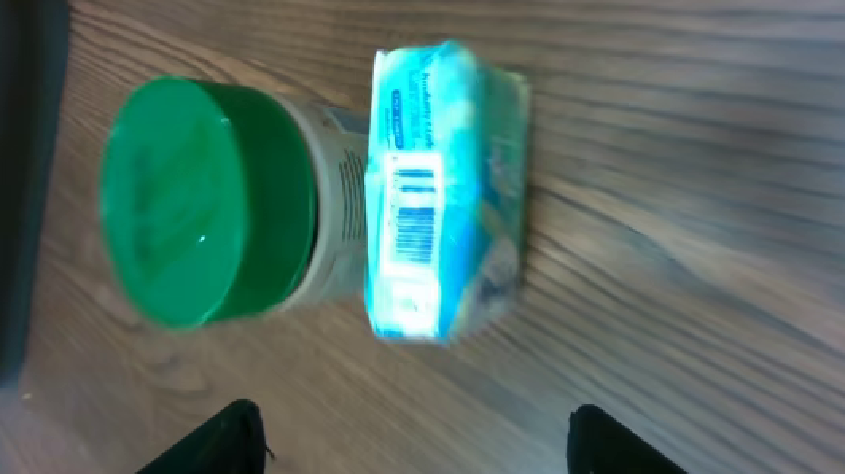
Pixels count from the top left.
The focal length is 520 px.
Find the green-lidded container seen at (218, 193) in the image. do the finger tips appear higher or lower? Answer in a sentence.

The finger tips are lower in the image.

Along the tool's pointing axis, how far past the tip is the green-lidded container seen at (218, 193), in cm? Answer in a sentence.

Ignoring sideways offset, the green-lidded container seen at (218, 193) is ahead of the fingertips along the gripper's pointing direction by 4 cm.

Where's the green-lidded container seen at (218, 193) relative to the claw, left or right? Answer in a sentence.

Relative to the gripper, the green-lidded container seen at (218, 193) is on the left.

